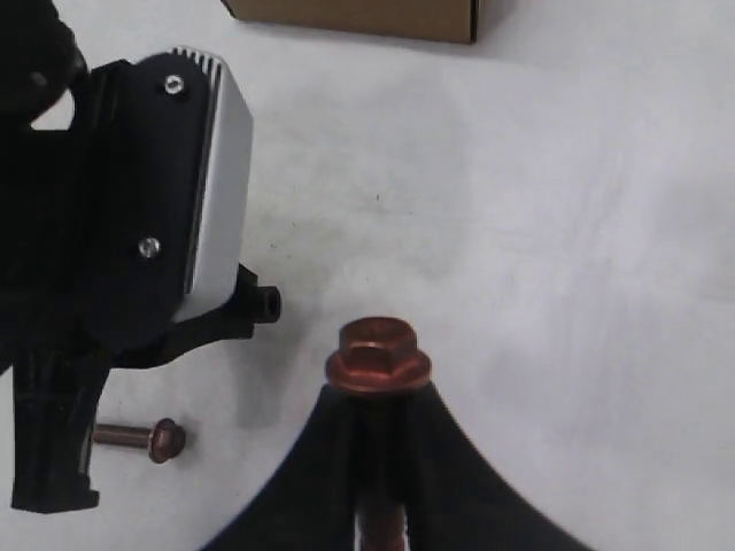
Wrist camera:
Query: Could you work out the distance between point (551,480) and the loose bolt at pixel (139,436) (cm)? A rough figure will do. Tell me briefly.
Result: Going straight from point (551,480) to the loose bolt at pixel (139,436) covers 19 centimetres.
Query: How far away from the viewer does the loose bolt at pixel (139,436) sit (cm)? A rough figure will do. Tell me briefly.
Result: From the lens, the loose bolt at pixel (139,436) is about 27 centimetres away.
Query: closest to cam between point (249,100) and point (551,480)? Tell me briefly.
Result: Measured from the camera, the closer of point (249,100) and point (551,480) is point (551,480).
